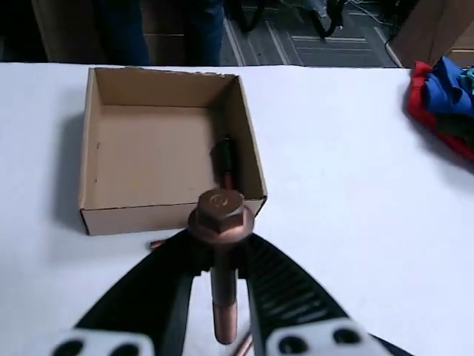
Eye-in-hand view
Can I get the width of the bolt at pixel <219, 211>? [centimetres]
Just about 1.6 centimetres.

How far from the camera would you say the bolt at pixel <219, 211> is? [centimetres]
Approximately 11.0 centimetres.

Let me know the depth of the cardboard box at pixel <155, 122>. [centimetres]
Approximately 37.0 centimetres.

